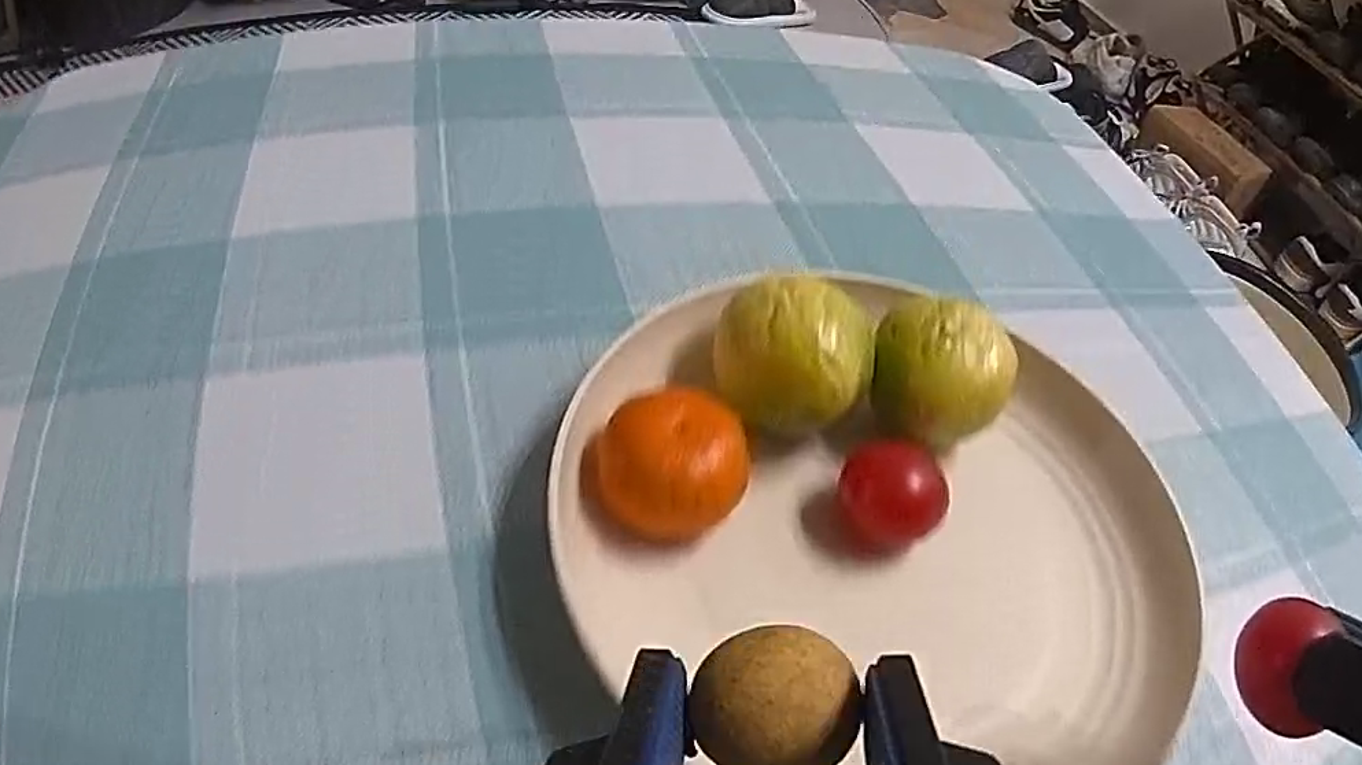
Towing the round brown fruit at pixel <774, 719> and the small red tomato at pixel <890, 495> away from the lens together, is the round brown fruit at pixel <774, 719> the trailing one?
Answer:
Yes.
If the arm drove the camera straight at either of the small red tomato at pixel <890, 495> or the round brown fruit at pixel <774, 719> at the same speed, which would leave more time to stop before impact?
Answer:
The small red tomato.
